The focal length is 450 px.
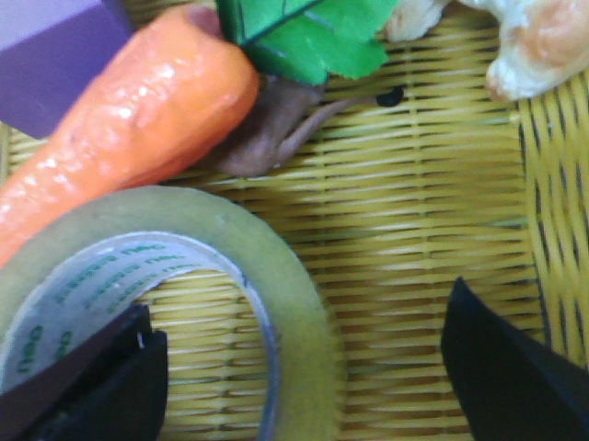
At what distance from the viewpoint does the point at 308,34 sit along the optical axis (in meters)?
0.133

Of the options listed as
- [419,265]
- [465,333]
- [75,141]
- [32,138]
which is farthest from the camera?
[32,138]

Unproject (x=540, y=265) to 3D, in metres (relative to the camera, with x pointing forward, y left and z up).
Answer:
(0.161, -0.088, -0.019)

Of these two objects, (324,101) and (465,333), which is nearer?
(465,333)

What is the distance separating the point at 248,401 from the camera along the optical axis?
0.542 ft

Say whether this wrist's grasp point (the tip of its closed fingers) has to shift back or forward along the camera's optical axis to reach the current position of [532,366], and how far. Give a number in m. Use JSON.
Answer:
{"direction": "back", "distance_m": 0.037}

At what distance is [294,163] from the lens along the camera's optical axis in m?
0.187

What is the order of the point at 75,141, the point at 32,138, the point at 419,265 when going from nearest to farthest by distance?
the point at 75,141 < the point at 419,265 < the point at 32,138

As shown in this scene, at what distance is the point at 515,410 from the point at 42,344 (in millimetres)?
126

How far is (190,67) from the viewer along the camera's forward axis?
133mm

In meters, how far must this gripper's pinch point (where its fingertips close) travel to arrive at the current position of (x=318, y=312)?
0.009

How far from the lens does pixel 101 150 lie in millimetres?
143

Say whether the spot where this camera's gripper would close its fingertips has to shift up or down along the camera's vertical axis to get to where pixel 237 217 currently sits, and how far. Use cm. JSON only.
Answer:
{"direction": "up", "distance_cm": 3.0}

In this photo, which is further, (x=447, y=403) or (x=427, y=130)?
(x=427, y=130)

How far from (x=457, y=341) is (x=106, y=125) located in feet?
0.384

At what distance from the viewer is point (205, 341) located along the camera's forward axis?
0.172 metres

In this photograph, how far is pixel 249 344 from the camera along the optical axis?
17.0 centimetres

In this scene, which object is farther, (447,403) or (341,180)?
(341,180)

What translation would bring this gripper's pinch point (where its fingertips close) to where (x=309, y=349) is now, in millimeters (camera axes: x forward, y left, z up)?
(3, -2, -5)

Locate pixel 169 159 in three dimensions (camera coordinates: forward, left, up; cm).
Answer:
(14.7, 3.9, 1.6)

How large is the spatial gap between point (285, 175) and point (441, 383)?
96 mm

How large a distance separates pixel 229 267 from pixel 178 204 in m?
0.026

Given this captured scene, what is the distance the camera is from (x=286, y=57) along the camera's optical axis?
0.138m

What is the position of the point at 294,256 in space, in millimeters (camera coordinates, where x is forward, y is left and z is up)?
(130, -1, -13)

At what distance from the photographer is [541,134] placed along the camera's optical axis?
164 millimetres

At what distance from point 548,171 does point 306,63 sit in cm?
9.4

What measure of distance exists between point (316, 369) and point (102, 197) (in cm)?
8.3
